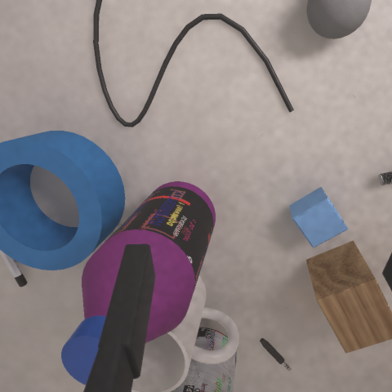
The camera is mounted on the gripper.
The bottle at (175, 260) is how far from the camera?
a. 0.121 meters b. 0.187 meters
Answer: b. 0.187 meters
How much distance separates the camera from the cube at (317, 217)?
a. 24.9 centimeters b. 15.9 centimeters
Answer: a. 24.9 centimeters
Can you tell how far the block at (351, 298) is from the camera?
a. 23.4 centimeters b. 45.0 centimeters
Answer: a. 23.4 centimeters
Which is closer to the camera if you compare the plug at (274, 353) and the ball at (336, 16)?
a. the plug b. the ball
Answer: b. the ball
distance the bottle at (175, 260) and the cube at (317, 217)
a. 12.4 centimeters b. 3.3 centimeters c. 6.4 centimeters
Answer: a. 12.4 centimeters
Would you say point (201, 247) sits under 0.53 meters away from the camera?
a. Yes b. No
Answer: a. Yes
